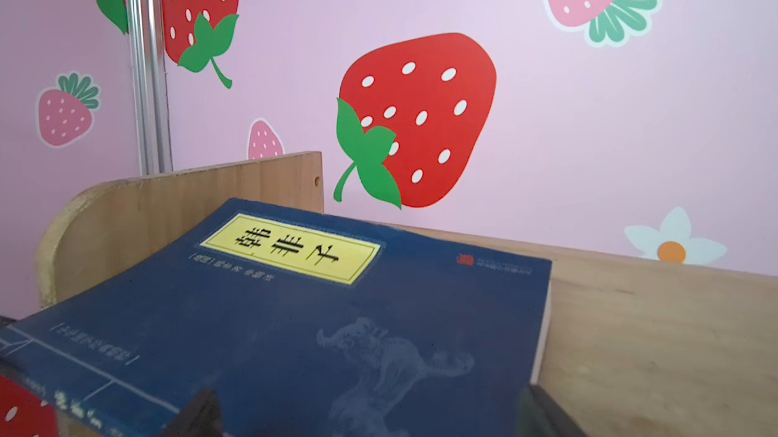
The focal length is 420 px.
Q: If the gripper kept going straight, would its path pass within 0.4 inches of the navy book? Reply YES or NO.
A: NO
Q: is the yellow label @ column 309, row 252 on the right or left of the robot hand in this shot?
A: left
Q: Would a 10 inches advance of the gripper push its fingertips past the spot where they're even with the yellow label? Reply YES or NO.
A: YES
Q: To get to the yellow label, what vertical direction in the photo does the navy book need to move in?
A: up
